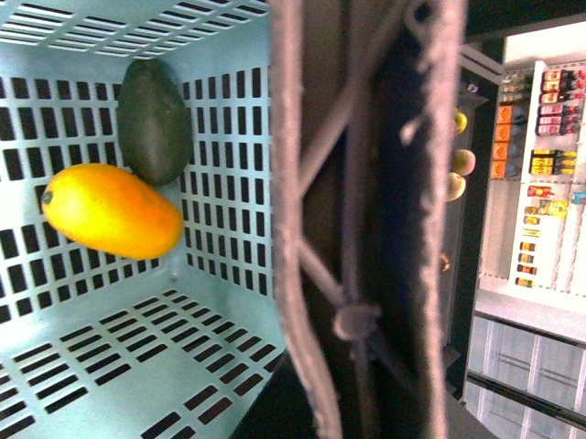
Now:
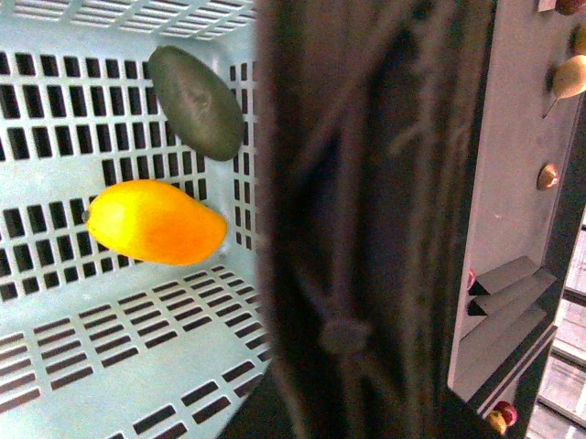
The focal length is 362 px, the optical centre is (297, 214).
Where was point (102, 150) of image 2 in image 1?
hidden
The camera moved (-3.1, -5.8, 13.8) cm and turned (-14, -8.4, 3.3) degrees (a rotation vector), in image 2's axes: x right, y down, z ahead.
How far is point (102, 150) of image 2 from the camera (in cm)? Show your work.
Same point in image 1: hidden, so can't triangulate
Depth: about 27.4 cm
